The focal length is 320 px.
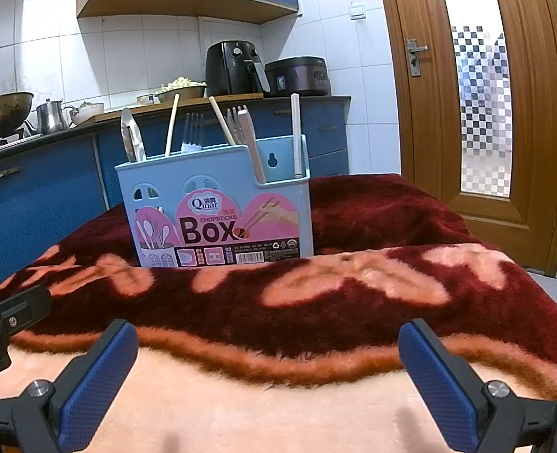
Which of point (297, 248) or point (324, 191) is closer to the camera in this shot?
point (297, 248)

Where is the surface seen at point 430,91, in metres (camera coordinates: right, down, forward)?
(0.698, -0.615, 1.238)

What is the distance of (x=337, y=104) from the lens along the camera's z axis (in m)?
1.481

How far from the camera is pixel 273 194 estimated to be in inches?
11.02

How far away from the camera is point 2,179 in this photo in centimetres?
49.9

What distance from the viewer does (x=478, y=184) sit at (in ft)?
4.115

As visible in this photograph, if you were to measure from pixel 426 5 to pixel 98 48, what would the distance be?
1450mm

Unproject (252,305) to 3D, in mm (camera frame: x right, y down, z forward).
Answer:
(-18, 57, 225)

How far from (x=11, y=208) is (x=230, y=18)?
57.99 inches

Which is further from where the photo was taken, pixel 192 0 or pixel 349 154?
pixel 349 154

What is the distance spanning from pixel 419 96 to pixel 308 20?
736 mm

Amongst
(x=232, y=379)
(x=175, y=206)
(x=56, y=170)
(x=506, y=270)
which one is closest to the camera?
(x=232, y=379)

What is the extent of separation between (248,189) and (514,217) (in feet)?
4.647

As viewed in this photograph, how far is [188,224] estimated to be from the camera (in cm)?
28.8

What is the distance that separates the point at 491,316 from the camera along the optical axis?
169mm

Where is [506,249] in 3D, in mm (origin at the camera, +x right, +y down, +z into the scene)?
(1086, 104, 1218)

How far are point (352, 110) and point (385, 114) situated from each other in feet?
0.602

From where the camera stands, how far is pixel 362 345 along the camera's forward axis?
17.1 cm

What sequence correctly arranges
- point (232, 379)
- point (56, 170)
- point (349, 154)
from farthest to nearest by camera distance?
point (349, 154) > point (56, 170) > point (232, 379)

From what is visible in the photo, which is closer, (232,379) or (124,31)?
(232,379)

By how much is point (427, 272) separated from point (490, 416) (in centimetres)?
19.0

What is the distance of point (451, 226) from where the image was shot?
321mm

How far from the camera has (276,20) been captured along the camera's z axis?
157.4 centimetres
